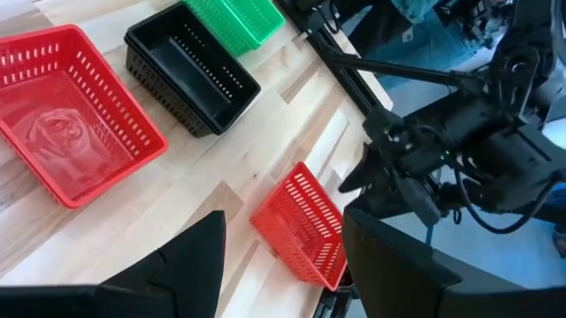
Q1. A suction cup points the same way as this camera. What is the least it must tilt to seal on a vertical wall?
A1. 40 degrees

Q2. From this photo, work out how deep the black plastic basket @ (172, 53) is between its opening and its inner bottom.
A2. 5.6 cm

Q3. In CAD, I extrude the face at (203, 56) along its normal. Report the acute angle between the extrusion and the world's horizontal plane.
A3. 10 degrees

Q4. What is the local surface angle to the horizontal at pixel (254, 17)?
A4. 79 degrees

